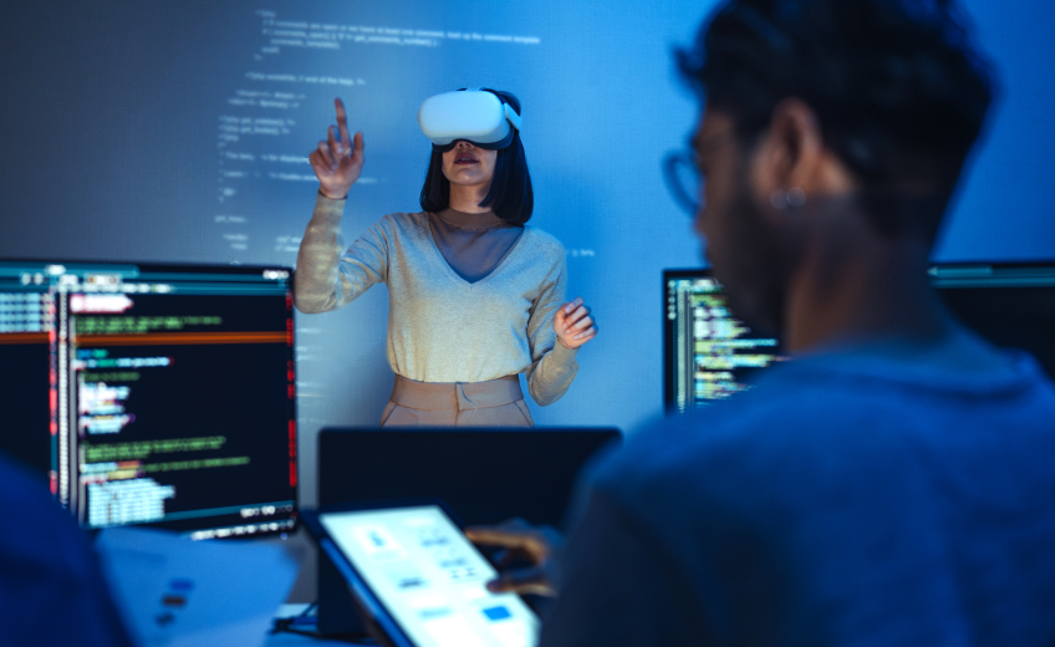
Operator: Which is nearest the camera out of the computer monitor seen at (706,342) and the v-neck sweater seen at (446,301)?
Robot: computer monitor
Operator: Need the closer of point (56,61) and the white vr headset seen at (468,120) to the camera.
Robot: white vr headset seen at (468,120)
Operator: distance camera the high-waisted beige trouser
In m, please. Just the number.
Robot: 1.79
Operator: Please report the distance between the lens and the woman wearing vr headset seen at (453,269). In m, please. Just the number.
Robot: 1.82
